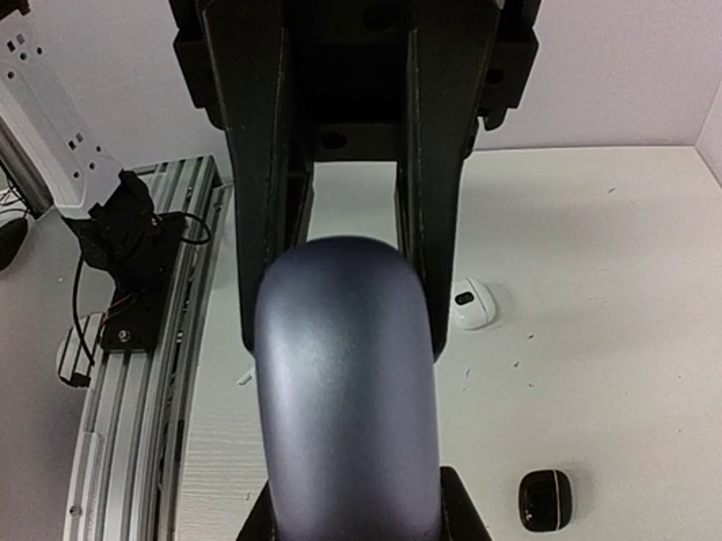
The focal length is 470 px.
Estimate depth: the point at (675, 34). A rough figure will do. 0.46 m
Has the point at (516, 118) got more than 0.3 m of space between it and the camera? Yes
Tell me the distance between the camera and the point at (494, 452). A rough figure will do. 0.38 m
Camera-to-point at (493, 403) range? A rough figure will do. 0.41 m
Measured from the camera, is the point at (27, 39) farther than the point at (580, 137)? No
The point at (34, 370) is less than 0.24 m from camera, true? No
